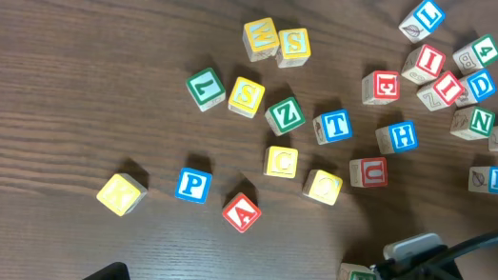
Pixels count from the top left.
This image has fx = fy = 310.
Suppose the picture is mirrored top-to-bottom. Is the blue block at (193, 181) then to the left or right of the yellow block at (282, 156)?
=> Left.
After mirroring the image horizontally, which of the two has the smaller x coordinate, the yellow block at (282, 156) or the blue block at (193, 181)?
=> The yellow block.
